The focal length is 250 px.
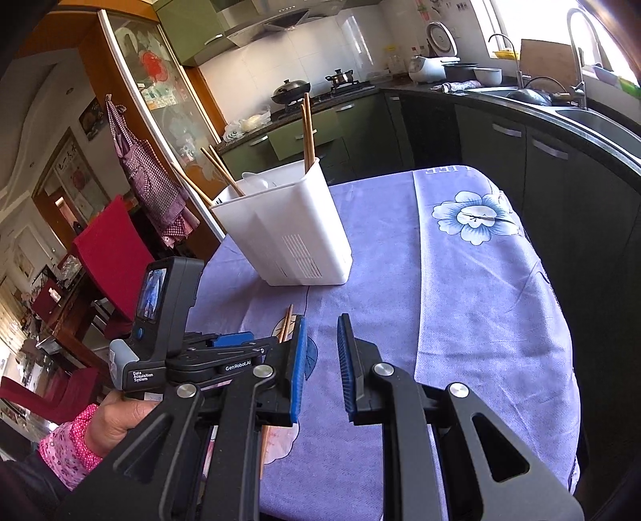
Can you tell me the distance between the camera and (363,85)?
1.584 metres

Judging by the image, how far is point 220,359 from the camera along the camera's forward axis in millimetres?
167

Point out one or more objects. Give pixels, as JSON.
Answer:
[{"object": "window", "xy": [533, 20]}]

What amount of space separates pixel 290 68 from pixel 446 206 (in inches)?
83.92

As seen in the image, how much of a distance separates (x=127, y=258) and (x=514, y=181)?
5.719 ft

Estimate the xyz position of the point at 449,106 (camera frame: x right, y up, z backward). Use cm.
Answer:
(54.3, 65.2, -75.8)

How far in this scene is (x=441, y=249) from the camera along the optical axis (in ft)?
1.006

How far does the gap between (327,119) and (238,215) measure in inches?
58.68

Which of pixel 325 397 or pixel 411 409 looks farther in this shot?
pixel 325 397

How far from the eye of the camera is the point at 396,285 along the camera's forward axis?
296 millimetres

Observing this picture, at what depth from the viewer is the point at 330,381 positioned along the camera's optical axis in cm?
23.8

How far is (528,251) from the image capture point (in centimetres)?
23.8

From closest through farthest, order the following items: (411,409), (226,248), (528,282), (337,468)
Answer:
(411,409), (337,468), (528,282), (226,248)

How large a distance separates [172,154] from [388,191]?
45.70 inches

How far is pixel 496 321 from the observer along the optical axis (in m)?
0.207

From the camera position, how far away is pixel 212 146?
1.618 meters

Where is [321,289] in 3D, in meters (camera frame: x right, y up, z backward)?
(0.004, -0.034, -0.339)

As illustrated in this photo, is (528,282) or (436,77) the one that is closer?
(528,282)
